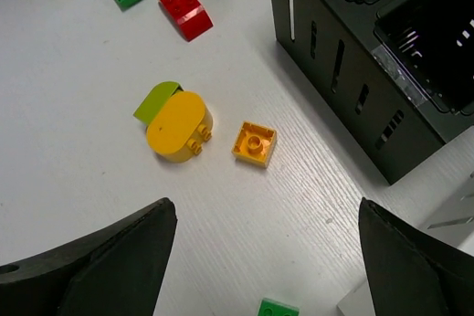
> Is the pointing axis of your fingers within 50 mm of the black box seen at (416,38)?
No
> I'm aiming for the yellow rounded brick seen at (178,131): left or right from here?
Left, as far as I can tell.
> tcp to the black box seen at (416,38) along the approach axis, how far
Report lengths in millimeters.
Roughly 193 mm.
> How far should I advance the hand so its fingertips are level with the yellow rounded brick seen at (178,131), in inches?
5.7 in in the pointing direction.
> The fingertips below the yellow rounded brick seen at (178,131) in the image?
Yes.
